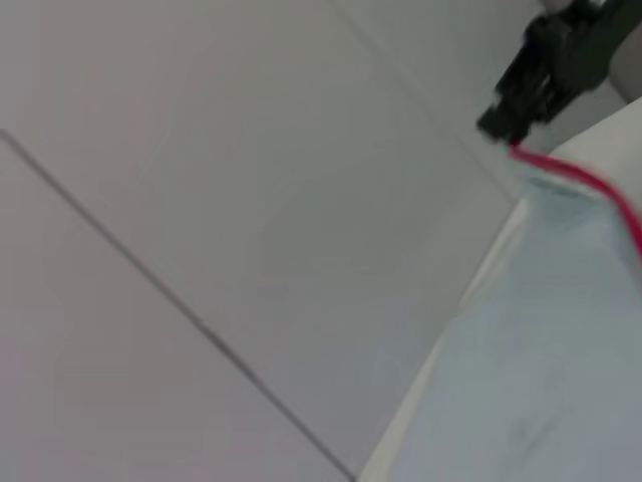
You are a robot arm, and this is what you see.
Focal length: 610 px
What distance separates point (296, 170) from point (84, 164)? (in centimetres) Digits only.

16.9

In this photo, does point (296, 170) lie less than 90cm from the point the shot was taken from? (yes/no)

yes

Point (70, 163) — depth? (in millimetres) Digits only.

424

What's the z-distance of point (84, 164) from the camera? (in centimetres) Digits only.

42.8

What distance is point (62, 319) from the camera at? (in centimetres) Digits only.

38.8

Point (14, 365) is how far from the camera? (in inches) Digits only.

14.5

